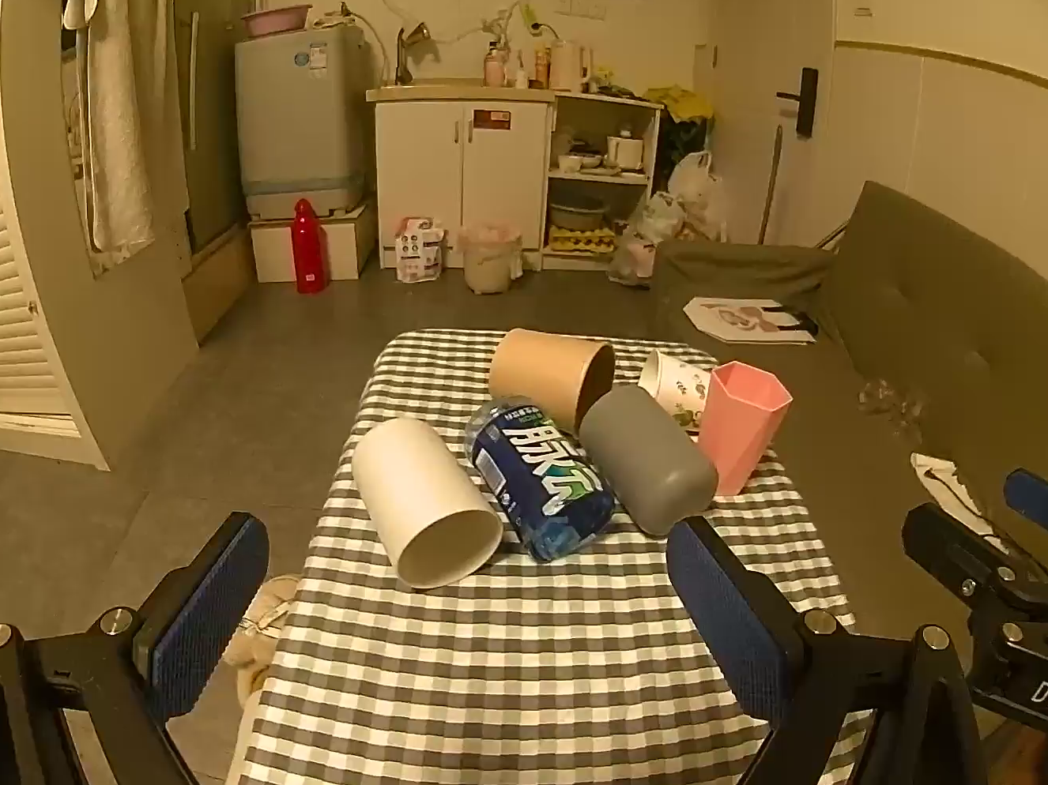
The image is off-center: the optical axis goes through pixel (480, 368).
Prompt: Using a camera-centered coordinate system with x right, y down, z forward, where is the blue bottle, in millimeters?
Response: 51, 67, 278

